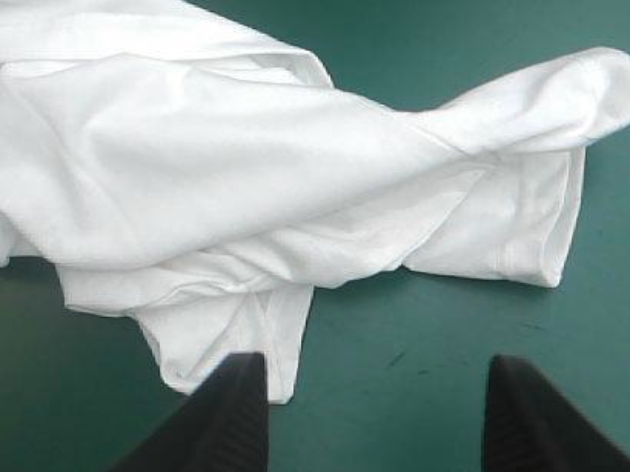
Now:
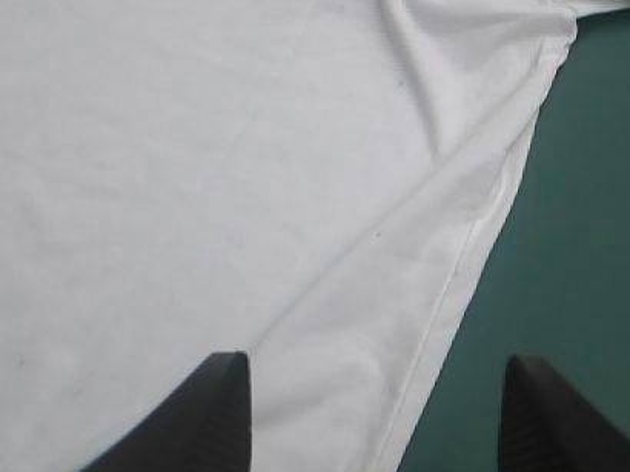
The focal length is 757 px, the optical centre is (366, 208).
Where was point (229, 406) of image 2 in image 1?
on the gripper
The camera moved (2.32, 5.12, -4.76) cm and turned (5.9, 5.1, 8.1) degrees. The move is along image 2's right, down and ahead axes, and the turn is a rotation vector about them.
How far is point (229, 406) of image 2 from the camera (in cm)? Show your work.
Same point in image 1: it moves with the camera, so can't triangulate
Estimated depth ≈ 10.4 cm
